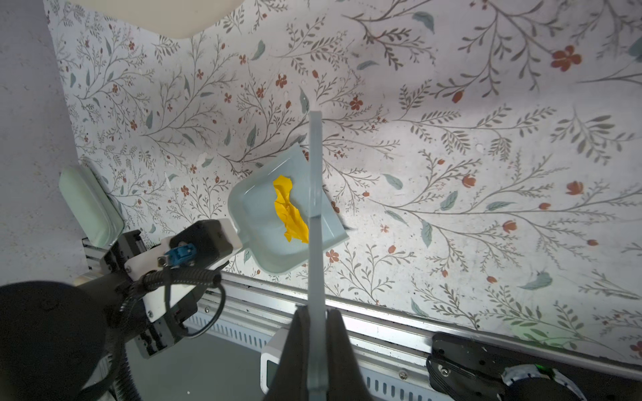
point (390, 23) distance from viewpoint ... 23.4 cm.
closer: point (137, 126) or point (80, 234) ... Point (137, 126).
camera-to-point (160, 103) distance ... 38.6 cm.
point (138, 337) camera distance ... 21.2 cm.
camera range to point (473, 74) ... 21.4 cm.
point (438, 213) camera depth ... 24.8 cm.
